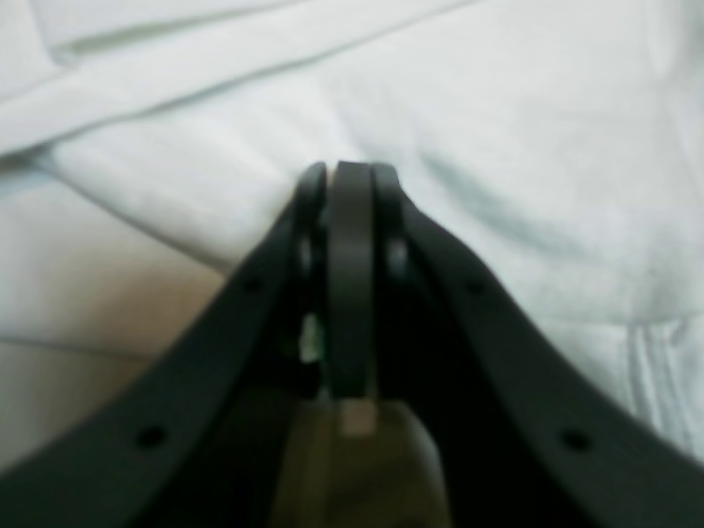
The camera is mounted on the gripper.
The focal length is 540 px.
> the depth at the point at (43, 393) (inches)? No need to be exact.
5
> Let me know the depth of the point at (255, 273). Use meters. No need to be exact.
0.09
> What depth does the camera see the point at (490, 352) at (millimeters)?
71
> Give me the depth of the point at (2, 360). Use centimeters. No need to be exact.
12
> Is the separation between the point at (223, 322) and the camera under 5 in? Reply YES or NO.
YES
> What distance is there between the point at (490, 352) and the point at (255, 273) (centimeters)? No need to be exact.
4
